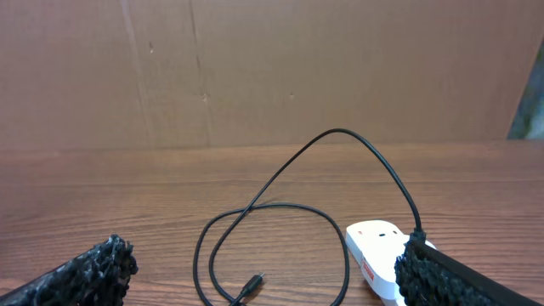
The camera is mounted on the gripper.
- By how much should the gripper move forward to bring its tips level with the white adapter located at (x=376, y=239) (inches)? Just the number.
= 6.6
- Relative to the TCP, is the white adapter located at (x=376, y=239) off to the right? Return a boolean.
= true
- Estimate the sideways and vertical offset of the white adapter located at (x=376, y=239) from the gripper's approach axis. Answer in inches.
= 4.7 to the right; 5.7 down
